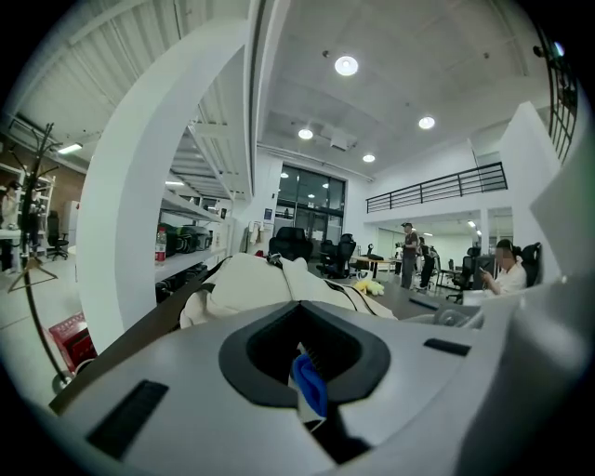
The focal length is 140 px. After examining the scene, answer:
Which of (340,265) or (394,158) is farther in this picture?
(394,158)

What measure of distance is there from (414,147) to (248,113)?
669.9 centimetres

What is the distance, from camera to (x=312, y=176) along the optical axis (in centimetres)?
660.3

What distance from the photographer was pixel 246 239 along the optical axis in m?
5.357

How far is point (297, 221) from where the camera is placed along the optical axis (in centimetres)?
635.2

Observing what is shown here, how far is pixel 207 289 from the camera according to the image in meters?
0.177

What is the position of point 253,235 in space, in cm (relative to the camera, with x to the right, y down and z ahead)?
(-170.3, 12.8, 523.8)

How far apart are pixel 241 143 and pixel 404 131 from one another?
604.3 cm

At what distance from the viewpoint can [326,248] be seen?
4807 mm

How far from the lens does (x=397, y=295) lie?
2.094 feet

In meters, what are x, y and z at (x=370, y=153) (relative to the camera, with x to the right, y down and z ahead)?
(3.124, -3.376, 5.168)

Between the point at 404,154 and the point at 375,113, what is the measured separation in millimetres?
2566

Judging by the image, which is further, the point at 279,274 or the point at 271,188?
the point at 271,188

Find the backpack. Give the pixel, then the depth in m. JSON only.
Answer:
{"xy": [250, 284], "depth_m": 0.224}

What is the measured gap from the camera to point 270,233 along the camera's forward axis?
5601mm

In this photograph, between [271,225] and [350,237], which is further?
[271,225]

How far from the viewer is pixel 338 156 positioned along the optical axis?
6295 mm

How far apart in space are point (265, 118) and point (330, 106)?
2587mm
